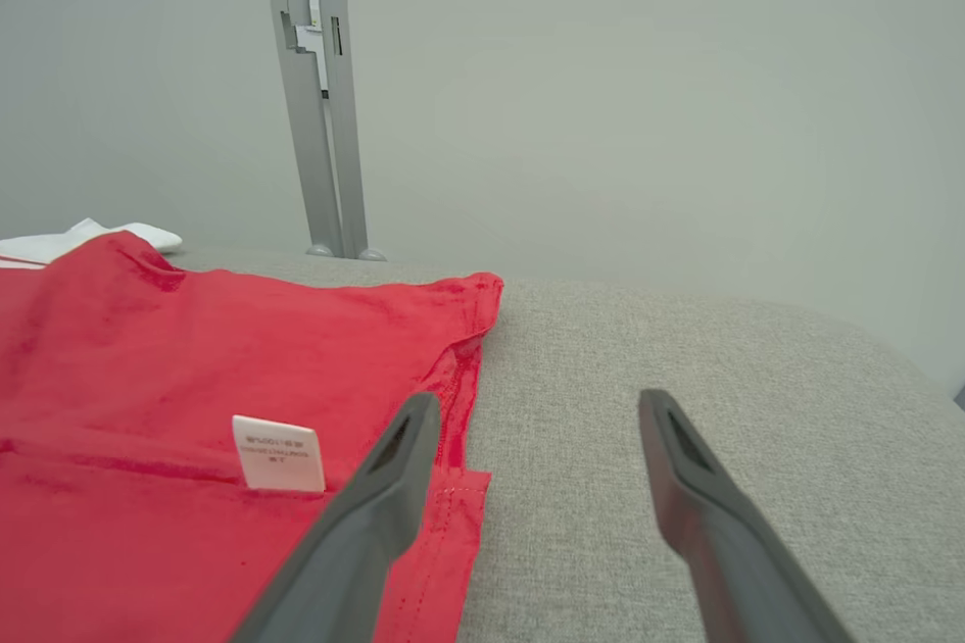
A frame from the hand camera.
Query: Does the white rectangular care label stretch wider than 7 cm?
1) No
2) Yes
Result: 1)
Query: distance camera the red garment
1) 16.2 cm
2) 127.2 cm
3) 32.2 cm
4) 64.0 cm
Result: 1)
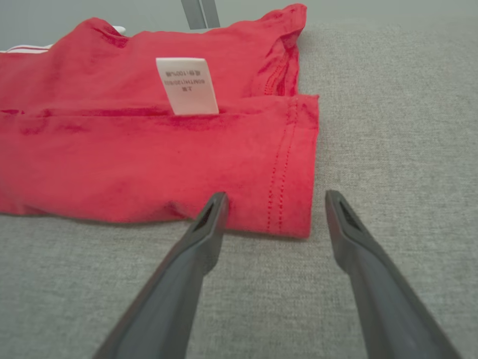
Query: distance camera the grey cushion
1) 29.9 cm
2) 14.1 cm
Result: 2)
